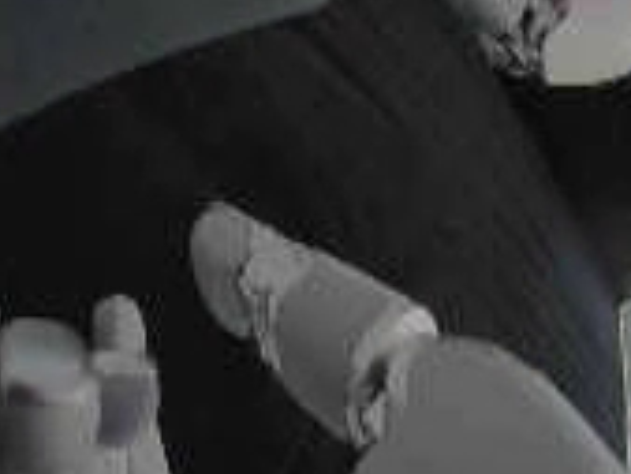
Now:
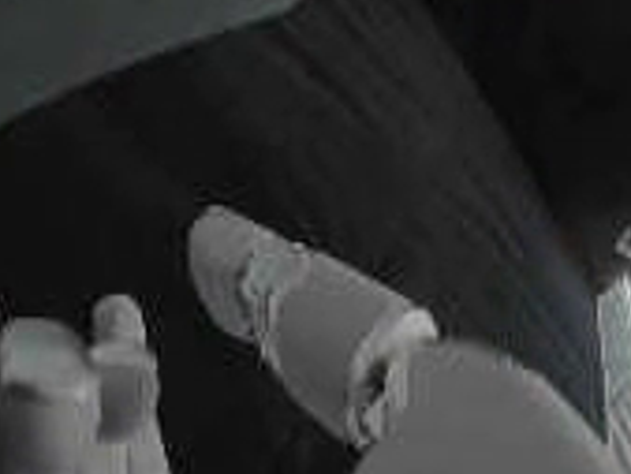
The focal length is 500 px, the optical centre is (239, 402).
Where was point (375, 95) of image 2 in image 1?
[402, 95]
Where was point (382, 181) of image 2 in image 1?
[408, 181]
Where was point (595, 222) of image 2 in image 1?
[619, 229]
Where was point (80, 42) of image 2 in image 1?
[124, 30]
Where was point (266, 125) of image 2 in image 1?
[295, 121]
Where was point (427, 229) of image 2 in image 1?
[452, 231]
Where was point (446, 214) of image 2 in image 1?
[471, 217]
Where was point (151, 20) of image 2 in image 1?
[192, 12]
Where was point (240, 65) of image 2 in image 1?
[270, 60]
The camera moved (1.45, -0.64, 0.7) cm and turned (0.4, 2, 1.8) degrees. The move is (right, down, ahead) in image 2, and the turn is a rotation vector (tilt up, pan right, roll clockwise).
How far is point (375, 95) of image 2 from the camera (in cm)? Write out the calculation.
In image 1: (402, 95)
Lens distortion: too large to triangulate
Estimated depth ≈ 162.9 cm
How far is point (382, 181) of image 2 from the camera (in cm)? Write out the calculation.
In image 1: (408, 181)
Lens distortion: too large to triangulate
Estimated depth ≈ 149.3 cm
